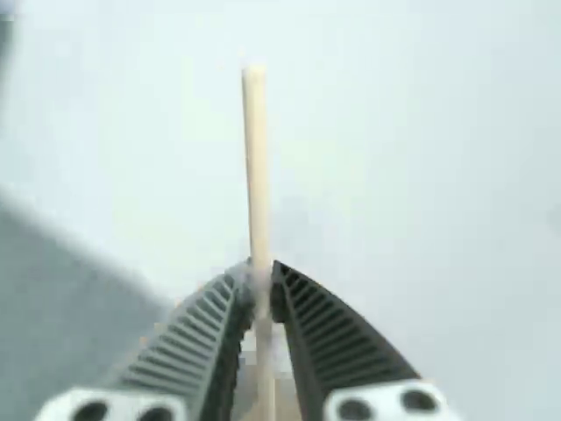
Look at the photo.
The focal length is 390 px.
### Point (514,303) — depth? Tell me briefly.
That's 417 mm.

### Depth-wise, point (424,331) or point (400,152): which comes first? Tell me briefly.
point (400,152)

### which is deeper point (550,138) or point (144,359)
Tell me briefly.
Point (550,138) lies farther out.

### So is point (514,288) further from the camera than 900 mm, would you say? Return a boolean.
False

